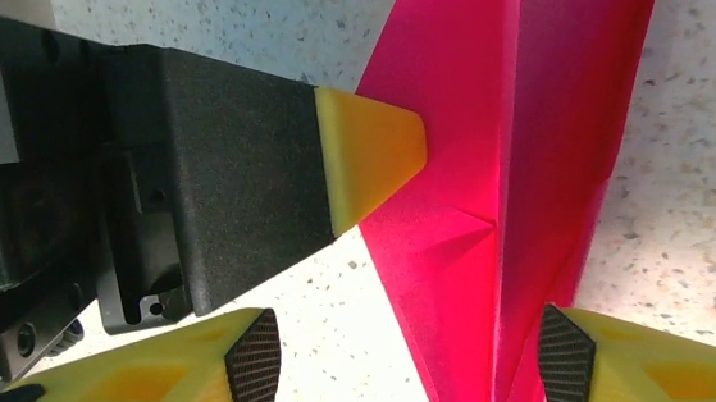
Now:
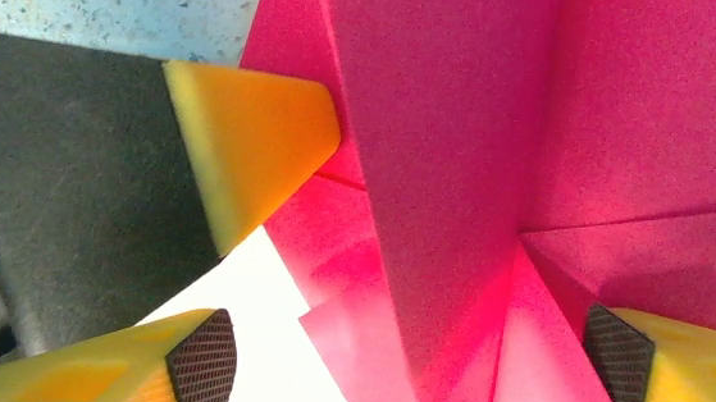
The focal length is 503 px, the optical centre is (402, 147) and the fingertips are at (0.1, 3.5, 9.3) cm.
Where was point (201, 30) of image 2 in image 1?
[312, 56]
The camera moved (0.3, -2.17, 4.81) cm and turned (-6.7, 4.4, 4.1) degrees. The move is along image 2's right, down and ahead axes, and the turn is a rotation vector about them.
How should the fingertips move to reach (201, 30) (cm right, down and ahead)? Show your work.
In image 1: (312, 56)
Lens distortion: small
Without the rotation = (312, 56) rotated by (6.7, -4.4, -4.1) degrees = (260, 0)
Disparity in x = 260 − 201 = 59 px
Pixels from centre = 260 − 402 = -142 px
Depth = (focal length × move right − pixels from centre × move ahead) / disparity = (503 × 0.3 − (-142) × 4.81) / 59 = (150.9 − (-683.02)) / 59 = 833.92 / 59 = 14.1 cm
Right of the camera = (x − centre x) × depth / focal length = (201 − 402) × 14.1 / 503 = -5.6 cm
Down from the camera = (y − centre y) × depth / focal length = (30 − 147) × 14.1 / 503 = -3.3 cm
From the fingertips = (right, down, depth) − fingertips = (-5.6, -3.3, 14.1) − (0.1, 3.5, 9.3) = (-5.7, -6.8, 4.8) cm
Would closing now pinch that exact spot? no
